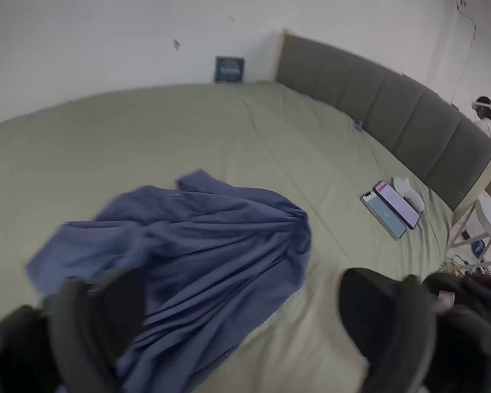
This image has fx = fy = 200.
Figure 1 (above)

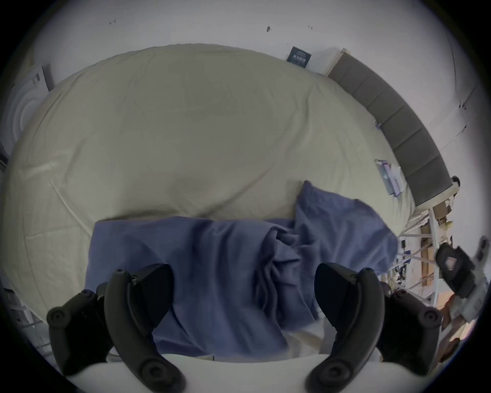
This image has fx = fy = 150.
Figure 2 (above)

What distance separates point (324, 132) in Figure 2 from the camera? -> 42.2 cm
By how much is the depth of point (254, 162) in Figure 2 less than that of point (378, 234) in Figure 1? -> 17.6 cm
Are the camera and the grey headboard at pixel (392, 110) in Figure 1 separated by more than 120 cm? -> no
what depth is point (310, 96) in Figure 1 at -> 95.7 cm
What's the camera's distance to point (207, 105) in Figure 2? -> 26.8 cm
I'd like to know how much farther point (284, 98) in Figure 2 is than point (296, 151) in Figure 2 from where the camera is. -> 12.2 cm
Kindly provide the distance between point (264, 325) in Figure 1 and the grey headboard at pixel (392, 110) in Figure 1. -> 82.7 cm
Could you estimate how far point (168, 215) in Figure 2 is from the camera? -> 16.3 cm
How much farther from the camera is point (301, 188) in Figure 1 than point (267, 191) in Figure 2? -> 26.8 cm
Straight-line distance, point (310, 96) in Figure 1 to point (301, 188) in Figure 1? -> 72.1 cm
